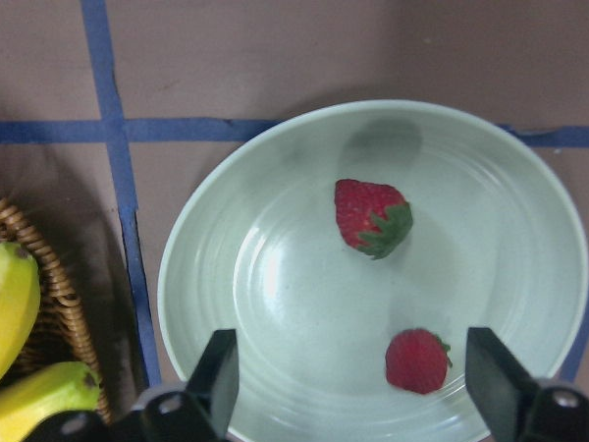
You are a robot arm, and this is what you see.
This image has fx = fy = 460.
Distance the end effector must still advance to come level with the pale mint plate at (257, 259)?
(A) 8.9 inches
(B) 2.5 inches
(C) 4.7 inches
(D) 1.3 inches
B
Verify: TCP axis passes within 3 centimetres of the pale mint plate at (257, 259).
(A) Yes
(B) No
B
